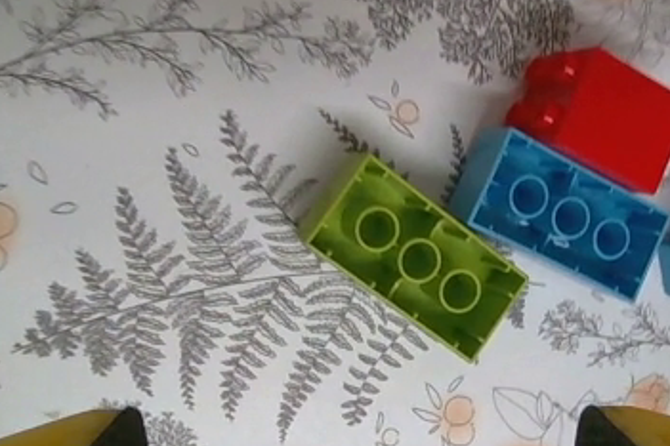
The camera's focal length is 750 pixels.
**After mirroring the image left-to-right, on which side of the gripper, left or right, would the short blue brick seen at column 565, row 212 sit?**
Left

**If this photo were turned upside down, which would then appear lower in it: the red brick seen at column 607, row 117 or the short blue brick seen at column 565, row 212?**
The red brick

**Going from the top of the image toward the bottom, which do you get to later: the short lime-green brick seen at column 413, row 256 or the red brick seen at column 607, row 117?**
The short lime-green brick

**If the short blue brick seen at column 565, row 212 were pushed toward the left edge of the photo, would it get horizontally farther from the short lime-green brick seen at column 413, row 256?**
No

